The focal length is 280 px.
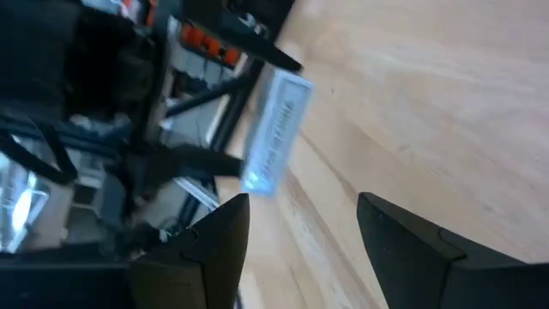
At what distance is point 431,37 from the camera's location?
228 millimetres

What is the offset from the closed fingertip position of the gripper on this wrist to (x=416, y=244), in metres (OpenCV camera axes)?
(0.024, 0.003, -0.042)

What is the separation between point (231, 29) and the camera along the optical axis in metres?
0.158

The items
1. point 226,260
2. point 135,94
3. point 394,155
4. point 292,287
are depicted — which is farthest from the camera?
point 292,287

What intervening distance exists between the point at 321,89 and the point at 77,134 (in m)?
0.443

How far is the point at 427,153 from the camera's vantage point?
20.5cm

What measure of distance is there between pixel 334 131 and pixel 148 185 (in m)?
0.202

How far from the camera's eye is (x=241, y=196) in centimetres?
10.0

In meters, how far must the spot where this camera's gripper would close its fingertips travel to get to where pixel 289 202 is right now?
0.237

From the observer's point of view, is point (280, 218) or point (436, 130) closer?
point (436, 130)

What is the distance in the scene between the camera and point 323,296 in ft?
0.835

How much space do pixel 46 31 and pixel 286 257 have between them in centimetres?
28.6

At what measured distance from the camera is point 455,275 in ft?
0.179

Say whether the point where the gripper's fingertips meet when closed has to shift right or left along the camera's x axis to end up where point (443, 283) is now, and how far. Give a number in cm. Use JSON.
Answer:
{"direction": "right", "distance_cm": 2.5}

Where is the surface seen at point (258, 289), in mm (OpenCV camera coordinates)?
(-22, 169, 351)

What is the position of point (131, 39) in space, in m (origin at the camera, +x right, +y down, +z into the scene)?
(-0.079, -0.065, 0.151)

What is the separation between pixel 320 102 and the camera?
345 mm

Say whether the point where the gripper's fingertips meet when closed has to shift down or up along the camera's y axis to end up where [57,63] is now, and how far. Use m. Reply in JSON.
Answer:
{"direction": "up", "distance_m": 0.059}

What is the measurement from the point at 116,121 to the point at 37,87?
4.4 centimetres

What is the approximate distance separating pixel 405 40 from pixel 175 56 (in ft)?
0.666

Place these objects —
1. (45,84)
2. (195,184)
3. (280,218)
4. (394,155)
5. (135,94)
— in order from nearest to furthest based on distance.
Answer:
(45,84) < (135,94) < (394,155) < (280,218) < (195,184)

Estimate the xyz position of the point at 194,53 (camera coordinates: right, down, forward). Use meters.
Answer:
(-0.740, -0.941, 2.512)

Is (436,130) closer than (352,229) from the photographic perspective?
Yes

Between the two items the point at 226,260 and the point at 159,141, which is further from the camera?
the point at 159,141

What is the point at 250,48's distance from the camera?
0.547 ft

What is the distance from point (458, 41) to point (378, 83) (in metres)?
0.073

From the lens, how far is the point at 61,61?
0.119 metres
